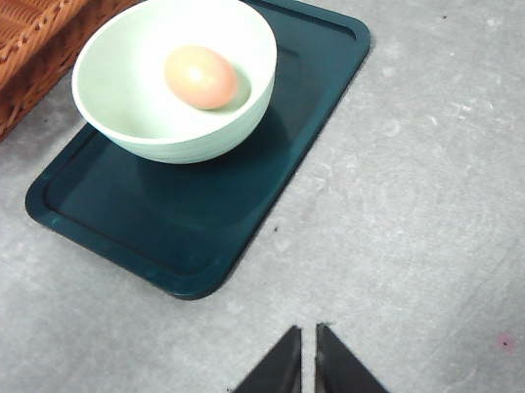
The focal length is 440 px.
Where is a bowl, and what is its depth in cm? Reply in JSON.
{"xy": [124, 97], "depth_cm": 31.6}
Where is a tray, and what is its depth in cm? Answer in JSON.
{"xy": [176, 224], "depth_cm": 30.2}
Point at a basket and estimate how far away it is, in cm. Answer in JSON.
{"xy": [39, 36], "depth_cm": 30.5}
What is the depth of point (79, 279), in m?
0.293
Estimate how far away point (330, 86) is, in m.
0.343
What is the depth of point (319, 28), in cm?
37.5
